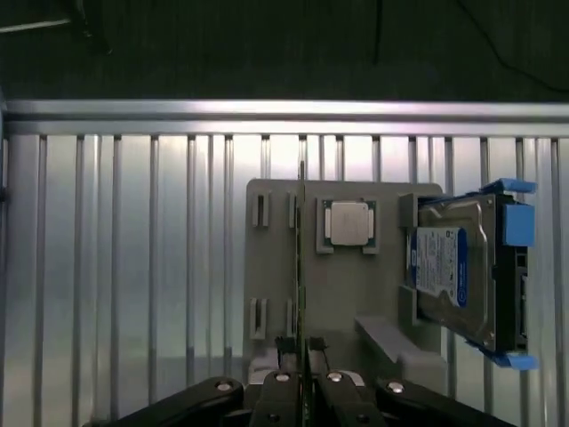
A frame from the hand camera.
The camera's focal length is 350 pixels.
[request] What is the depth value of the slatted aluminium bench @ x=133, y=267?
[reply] Roughly 36.8 cm.
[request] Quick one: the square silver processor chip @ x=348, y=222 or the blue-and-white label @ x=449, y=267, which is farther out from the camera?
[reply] The square silver processor chip.
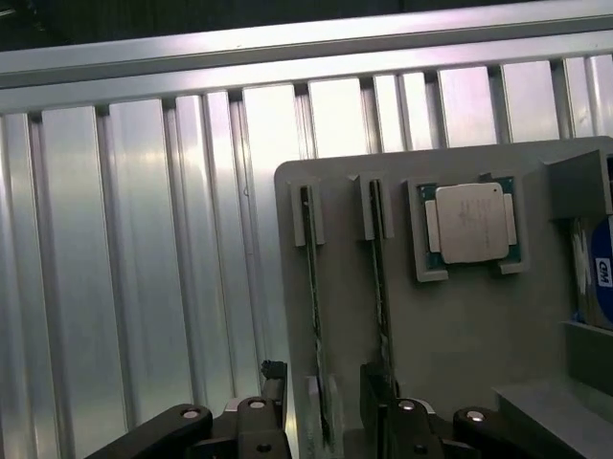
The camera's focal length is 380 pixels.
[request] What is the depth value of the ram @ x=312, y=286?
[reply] Roughly 20.5 cm.
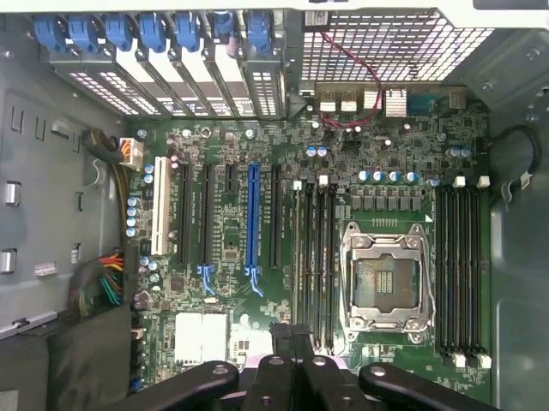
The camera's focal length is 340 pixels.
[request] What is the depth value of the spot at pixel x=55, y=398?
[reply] Roughly 19.3 cm.
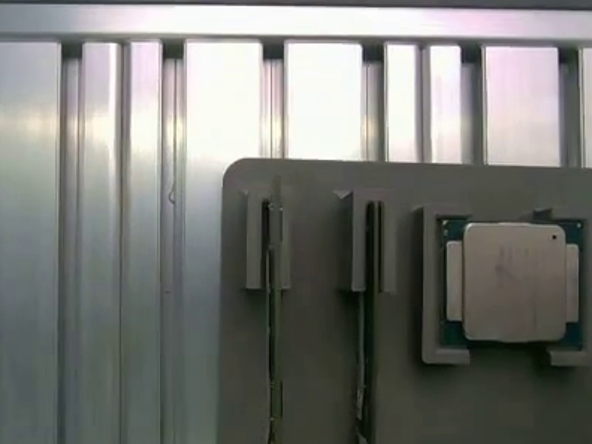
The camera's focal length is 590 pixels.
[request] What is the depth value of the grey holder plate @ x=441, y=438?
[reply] Roughly 22.0 cm.
